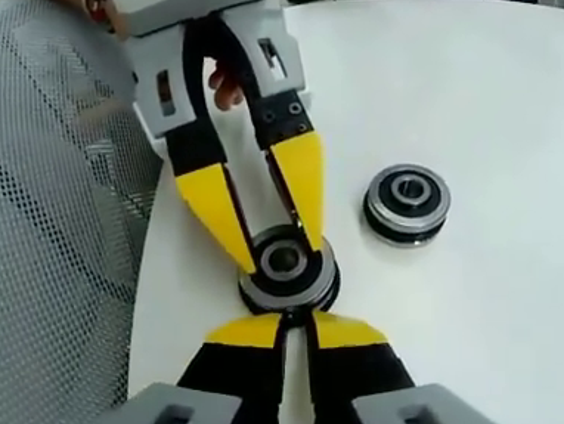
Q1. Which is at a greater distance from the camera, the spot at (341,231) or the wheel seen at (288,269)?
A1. The spot at (341,231)

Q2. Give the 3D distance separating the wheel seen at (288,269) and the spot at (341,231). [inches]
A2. Approximately 1.7 inches

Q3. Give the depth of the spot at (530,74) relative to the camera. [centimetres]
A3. Approximately 23.0 centimetres

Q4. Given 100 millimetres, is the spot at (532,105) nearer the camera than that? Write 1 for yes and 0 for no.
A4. 0

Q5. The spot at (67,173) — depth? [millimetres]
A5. Approximately 185 millimetres

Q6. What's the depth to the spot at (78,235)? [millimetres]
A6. Approximately 184 millimetres

